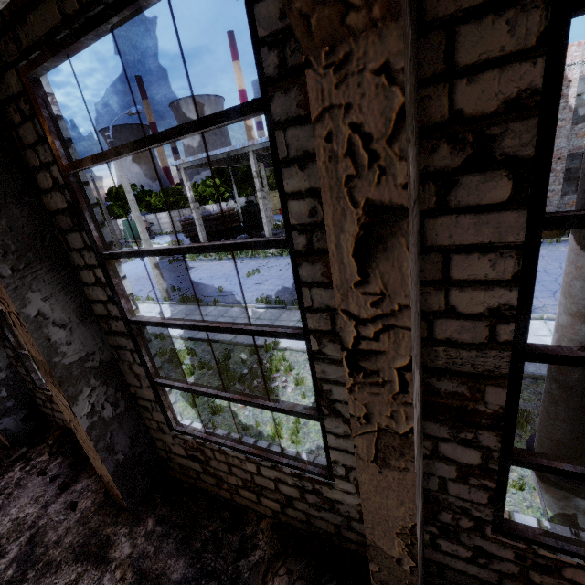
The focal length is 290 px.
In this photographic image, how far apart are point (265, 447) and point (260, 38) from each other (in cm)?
463

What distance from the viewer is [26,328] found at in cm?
369

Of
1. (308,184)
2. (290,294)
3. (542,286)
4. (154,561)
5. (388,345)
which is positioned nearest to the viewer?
(388,345)

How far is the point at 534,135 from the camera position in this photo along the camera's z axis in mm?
1630

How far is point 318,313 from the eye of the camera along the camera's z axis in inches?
107

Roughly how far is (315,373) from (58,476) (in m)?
6.53

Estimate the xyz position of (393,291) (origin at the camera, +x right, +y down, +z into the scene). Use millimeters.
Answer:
(516, -7, 1494)

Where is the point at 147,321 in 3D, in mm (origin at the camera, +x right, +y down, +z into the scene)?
(-1962, 390, 3961)

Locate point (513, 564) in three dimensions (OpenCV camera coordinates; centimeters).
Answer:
(221, 272, 292)

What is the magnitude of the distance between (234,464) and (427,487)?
2.76m

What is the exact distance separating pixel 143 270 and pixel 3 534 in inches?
944

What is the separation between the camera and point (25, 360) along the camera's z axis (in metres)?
6.68

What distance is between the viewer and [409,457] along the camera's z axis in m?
1.89

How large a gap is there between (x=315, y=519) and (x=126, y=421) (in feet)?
11.0

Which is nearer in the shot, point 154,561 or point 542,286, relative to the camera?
point 154,561

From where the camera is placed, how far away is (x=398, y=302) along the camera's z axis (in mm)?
1508

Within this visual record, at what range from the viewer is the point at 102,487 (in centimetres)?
554

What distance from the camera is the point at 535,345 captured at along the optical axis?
7.07 ft

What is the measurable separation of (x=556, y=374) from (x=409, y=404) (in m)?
2.56

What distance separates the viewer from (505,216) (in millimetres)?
1828

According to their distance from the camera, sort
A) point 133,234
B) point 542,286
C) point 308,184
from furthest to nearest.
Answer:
1. point 133,234
2. point 542,286
3. point 308,184

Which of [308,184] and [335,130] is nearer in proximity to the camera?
[335,130]

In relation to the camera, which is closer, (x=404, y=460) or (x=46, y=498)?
(x=404, y=460)
